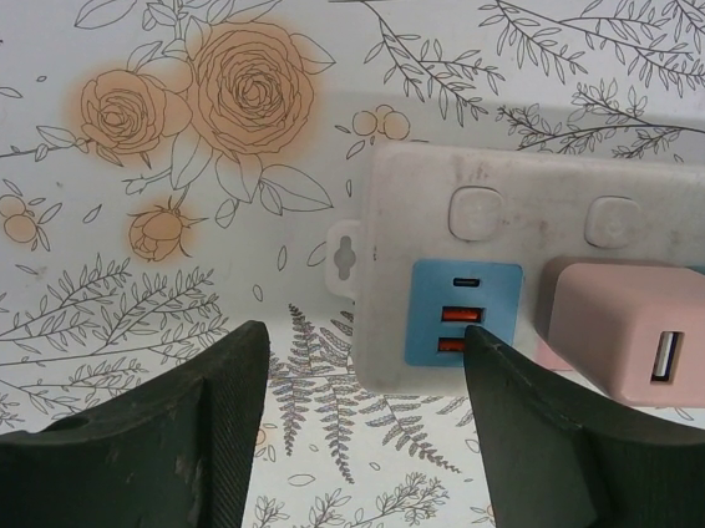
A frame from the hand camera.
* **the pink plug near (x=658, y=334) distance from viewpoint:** 10.4cm
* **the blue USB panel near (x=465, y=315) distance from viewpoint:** 14.7cm
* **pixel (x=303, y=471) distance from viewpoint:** 19.2cm
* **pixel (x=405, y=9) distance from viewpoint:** 15.5cm
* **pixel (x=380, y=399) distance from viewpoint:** 18.6cm
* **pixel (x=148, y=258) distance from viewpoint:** 16.9cm
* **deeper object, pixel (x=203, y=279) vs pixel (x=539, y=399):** pixel (x=203, y=279)
